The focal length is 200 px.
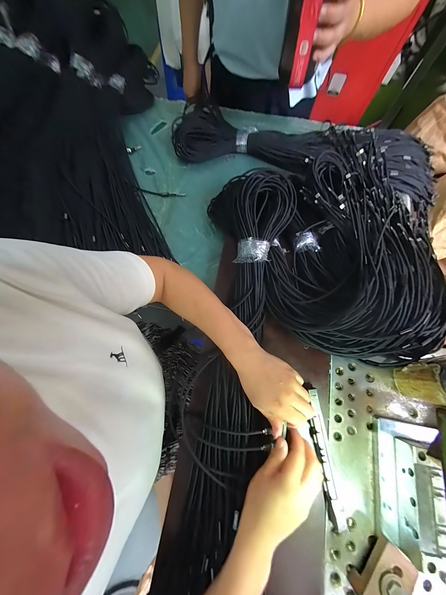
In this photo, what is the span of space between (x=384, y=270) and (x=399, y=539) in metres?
0.374

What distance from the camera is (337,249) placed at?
14.25 inches

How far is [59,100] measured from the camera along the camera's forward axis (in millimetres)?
551

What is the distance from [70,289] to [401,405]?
0.505 meters

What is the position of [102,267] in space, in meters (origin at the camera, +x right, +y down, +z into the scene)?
(-0.151, -0.038, 0.247)

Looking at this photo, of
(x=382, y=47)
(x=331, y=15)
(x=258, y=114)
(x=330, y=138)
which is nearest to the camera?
(x=331, y=15)

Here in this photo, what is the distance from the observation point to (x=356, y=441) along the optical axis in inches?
12.39

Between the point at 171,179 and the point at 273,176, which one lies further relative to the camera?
the point at 171,179

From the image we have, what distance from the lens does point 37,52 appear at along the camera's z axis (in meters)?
0.456

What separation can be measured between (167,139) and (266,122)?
0.287 m

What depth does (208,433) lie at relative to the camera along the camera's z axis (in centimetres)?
29.5

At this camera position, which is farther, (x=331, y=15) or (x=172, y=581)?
(x=331, y=15)

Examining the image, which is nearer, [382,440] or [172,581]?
[172,581]

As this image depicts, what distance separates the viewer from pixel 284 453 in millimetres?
266

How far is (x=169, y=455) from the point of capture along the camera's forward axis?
455mm

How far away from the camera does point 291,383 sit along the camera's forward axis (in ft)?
0.919

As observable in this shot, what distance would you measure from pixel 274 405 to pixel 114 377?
205 millimetres

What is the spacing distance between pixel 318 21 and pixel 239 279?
411 millimetres

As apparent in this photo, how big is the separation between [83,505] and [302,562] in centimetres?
40.3

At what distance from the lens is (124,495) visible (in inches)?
7.74

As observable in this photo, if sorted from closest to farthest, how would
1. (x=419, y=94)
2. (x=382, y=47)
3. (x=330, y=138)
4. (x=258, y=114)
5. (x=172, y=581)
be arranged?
(x=172, y=581) → (x=330, y=138) → (x=258, y=114) → (x=382, y=47) → (x=419, y=94)

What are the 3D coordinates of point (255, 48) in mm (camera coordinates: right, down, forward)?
(86, -646, 513)

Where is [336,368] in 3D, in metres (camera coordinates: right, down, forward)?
(0.200, 0.124, 0.348)
